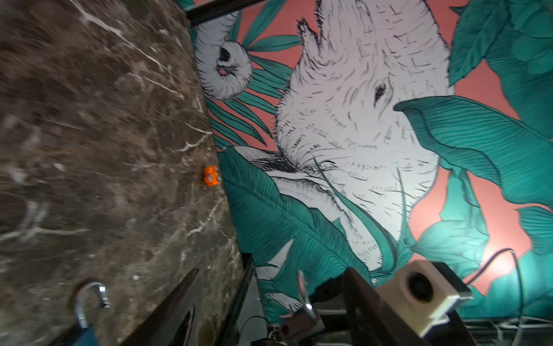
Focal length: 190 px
### Rotate this image 180 degrees: would the small orange toy car seen at (210,172) then appear higher than the lock seen at (83,334)?
no

### Suppose the small orange toy car seen at (210,172) gets towed away from the lock seen at (83,334). Which side of the small orange toy car seen at (210,172) is at the back, left or right?
left

### Between the claim that the lock seen at (83,334) is further left than the small orange toy car seen at (210,172) and the claim that the small orange toy car seen at (210,172) is further left than the lock seen at (83,334), which is correct, the first claim or the second claim?
the first claim

### Imagine walking toward the camera from a point far beyond both objects along its line of sight. Which would you reach second, the lock seen at (83,334) or the small orange toy car seen at (210,172)?
the lock

### Which of the lock seen at (83,334) or the small orange toy car seen at (210,172) could a straight wire from the camera reach only using the longer length?
the small orange toy car

